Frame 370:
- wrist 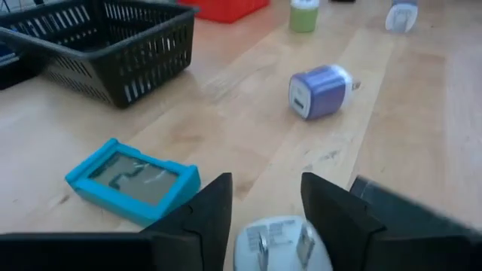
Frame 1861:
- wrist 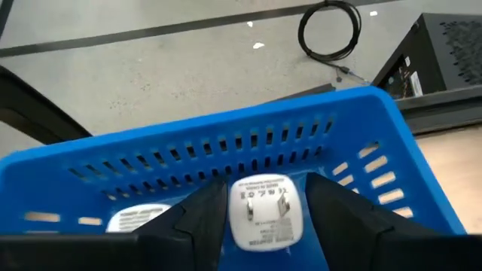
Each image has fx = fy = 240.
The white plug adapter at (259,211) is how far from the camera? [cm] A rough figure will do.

About 10 cm

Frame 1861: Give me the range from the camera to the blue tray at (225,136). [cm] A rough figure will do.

About 10 cm

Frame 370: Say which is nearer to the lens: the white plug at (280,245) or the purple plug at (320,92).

The white plug

